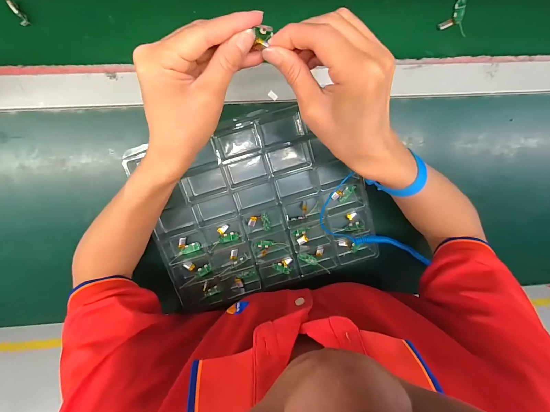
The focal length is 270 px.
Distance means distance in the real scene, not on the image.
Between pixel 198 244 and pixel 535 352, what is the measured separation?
1.217 feet

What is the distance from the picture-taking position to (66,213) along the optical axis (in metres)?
0.371

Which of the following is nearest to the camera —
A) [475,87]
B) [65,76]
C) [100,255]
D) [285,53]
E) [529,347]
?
[285,53]

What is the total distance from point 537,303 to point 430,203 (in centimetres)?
213.4

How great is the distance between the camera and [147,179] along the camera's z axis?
0.234 m

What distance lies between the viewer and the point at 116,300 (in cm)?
28.4

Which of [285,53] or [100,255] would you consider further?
[100,255]

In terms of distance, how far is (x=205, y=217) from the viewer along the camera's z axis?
386 millimetres

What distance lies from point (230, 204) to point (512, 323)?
32.8 centimetres

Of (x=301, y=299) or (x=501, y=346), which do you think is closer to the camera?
(x=501, y=346)

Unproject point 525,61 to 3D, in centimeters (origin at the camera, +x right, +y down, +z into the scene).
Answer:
(34.0, -19.6, 37.0)

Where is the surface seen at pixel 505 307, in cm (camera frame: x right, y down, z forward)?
(21.4, 9.4, 25.4)

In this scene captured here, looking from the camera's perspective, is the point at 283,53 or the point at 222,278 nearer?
the point at 283,53

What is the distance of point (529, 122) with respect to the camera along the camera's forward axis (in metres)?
0.384

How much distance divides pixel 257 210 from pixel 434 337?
0.816 ft

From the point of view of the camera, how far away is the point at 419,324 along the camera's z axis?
26.6 cm

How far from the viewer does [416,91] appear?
373 millimetres

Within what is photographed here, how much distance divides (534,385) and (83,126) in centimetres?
51.5

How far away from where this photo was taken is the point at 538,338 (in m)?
0.236

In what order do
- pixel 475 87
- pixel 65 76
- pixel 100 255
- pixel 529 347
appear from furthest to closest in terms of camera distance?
pixel 475 87, pixel 65 76, pixel 100 255, pixel 529 347

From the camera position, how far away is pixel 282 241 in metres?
0.405

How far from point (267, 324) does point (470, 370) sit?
0.558 feet

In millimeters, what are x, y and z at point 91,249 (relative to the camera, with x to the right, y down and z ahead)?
(-200, 47, 297)
